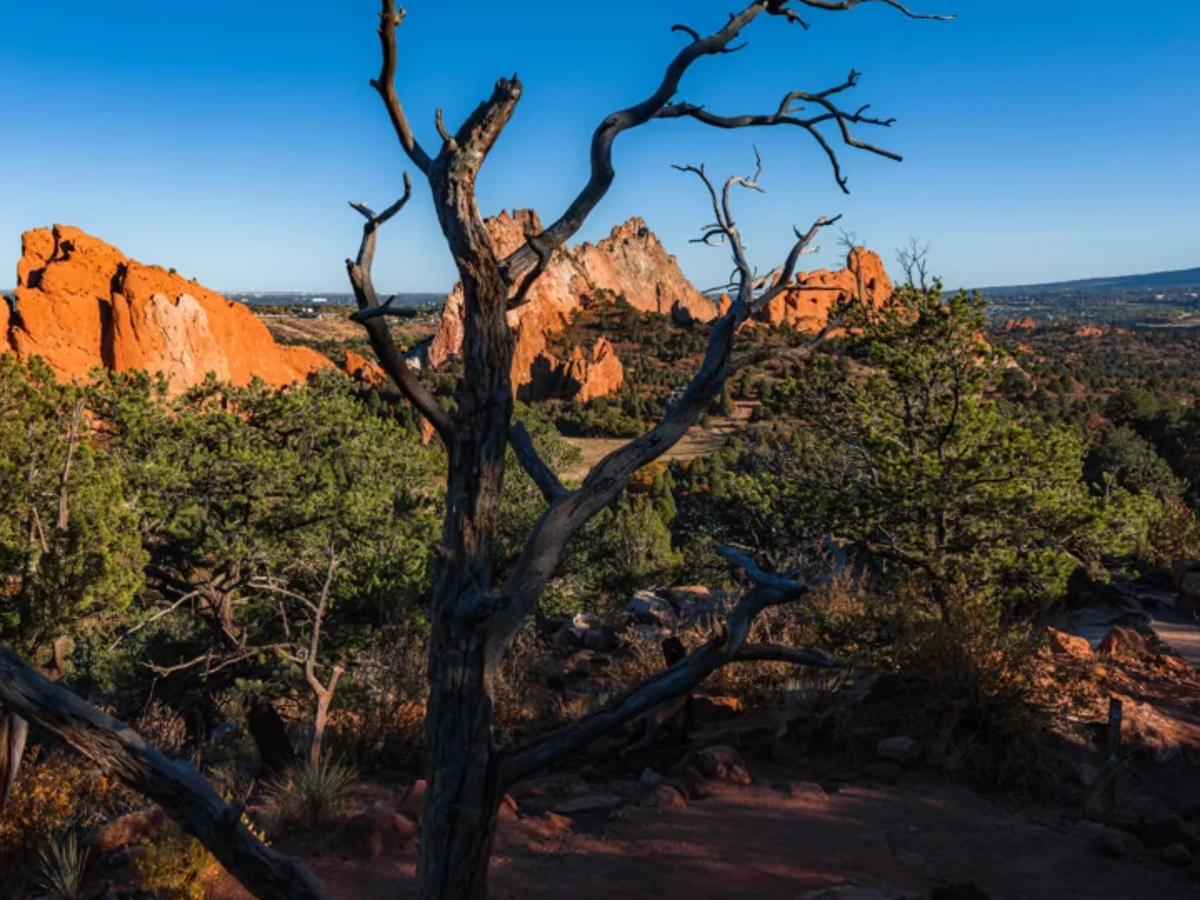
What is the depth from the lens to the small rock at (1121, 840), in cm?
512.9
